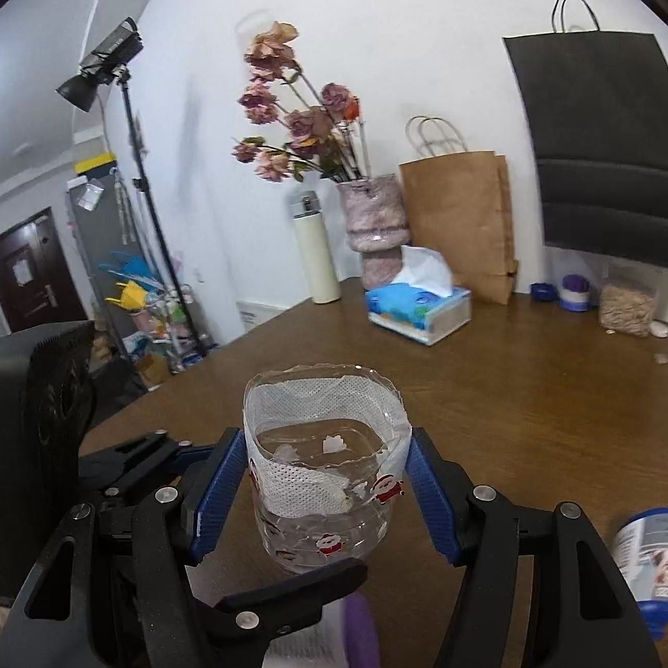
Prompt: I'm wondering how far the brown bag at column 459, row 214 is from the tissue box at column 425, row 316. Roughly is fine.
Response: That's roughly 0.23 m.

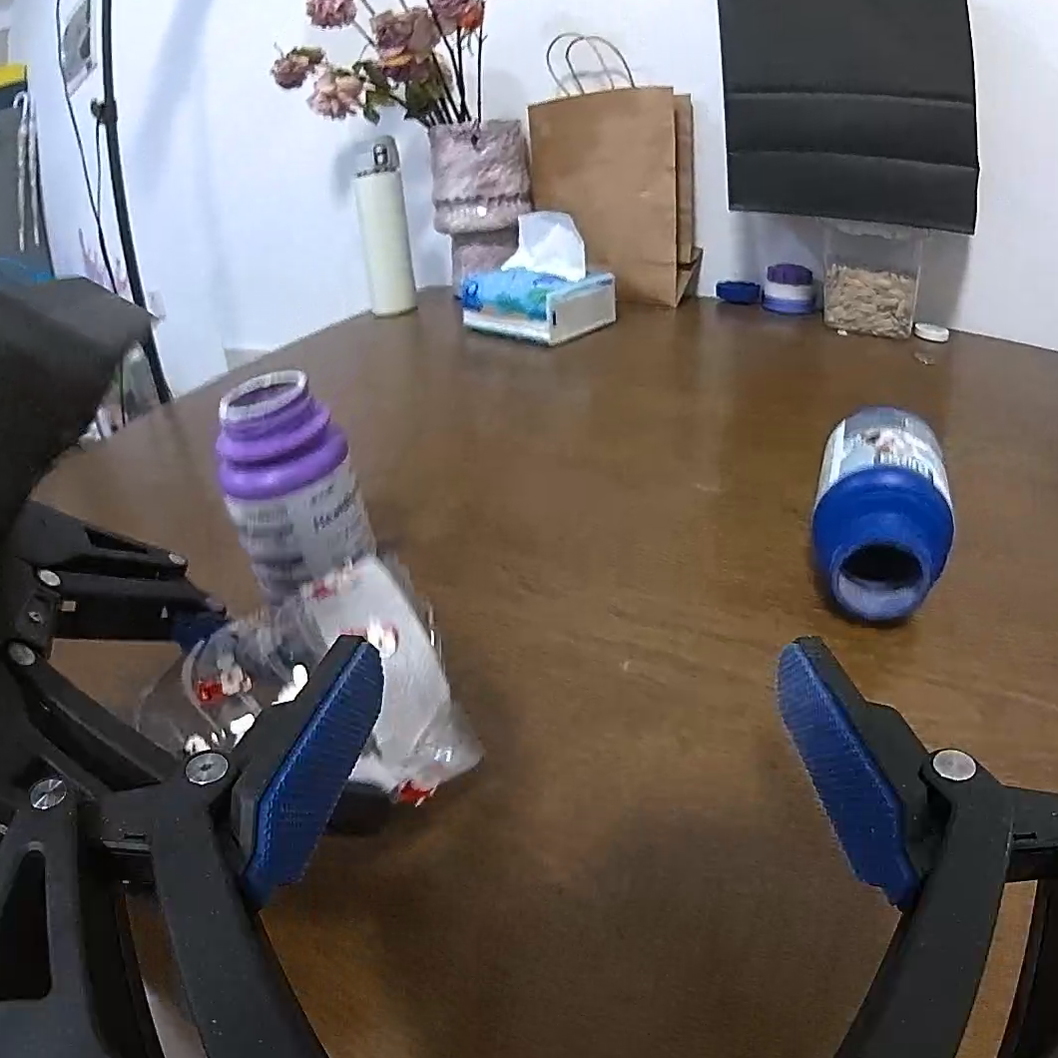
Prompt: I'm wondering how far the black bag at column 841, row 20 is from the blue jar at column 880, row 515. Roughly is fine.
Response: That's roughly 0.49 m.

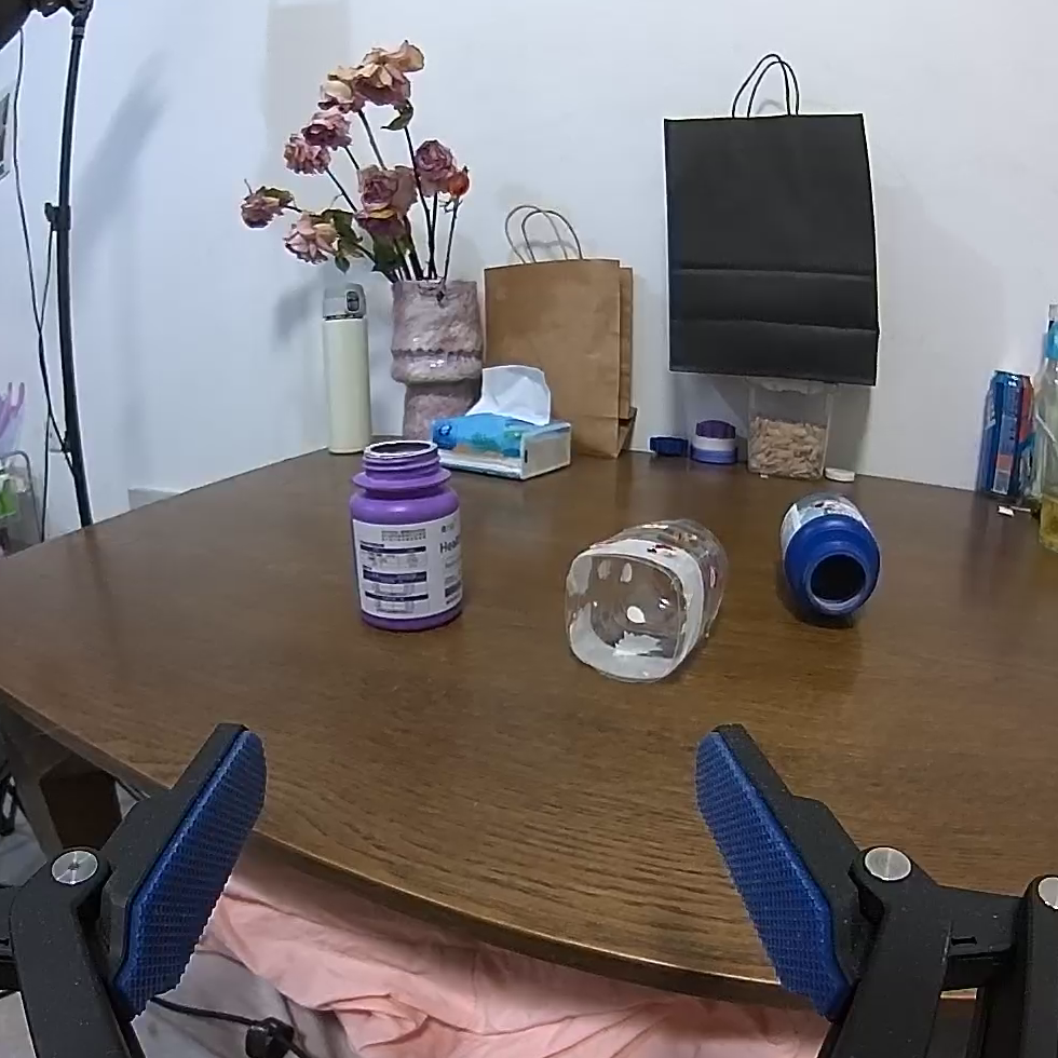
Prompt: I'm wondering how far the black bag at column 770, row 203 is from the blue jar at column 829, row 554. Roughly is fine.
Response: That's roughly 0.51 m.

